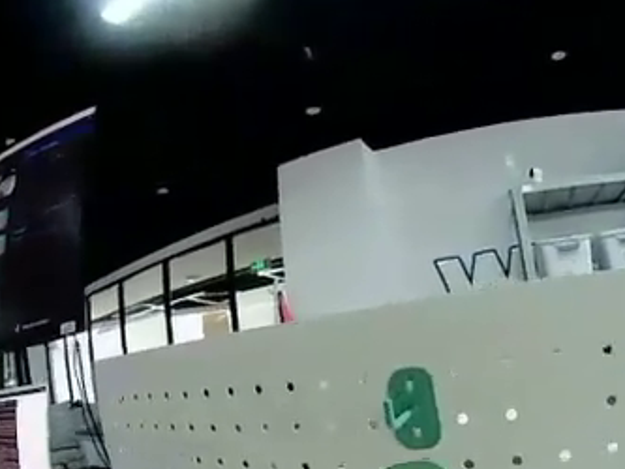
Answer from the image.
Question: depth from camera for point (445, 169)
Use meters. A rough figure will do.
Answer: 2.76

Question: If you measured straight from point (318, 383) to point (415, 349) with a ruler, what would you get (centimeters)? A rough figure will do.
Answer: 6

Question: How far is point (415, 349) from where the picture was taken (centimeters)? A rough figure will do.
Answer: 19

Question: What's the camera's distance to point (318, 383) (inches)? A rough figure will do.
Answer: 9

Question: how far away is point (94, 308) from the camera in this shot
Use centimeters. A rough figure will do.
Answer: 546

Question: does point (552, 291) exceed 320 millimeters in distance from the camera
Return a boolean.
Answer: false

